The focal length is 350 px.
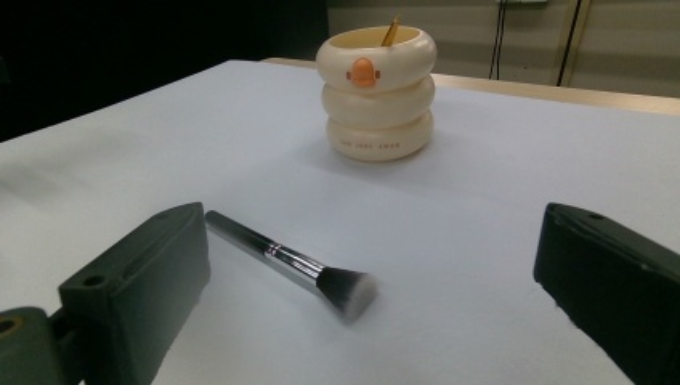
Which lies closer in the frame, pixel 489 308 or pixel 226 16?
pixel 489 308

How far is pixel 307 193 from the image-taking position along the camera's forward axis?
0.951 feet

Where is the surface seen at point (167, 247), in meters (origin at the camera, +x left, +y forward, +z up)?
(0.035, 0.071, -0.012)

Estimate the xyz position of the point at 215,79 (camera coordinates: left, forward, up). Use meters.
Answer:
(0.215, 0.601, 0.194)

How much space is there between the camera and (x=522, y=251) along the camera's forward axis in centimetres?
21.2

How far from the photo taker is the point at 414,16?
1469 millimetres

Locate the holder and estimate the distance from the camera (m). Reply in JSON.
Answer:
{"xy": [377, 92], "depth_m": 0.274}

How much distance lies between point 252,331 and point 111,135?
38.8 cm

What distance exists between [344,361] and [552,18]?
1.465 meters

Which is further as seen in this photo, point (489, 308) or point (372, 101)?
point (372, 101)

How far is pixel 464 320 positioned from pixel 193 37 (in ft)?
3.280

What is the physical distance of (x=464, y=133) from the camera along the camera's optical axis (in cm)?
34.1

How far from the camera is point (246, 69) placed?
24.72 inches

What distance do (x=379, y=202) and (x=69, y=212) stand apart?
0.275 m

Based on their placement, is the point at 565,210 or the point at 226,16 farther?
the point at 226,16

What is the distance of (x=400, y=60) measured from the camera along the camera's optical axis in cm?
26.0

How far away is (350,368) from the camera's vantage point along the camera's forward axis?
16.6 centimetres

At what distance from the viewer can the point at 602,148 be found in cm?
29.2
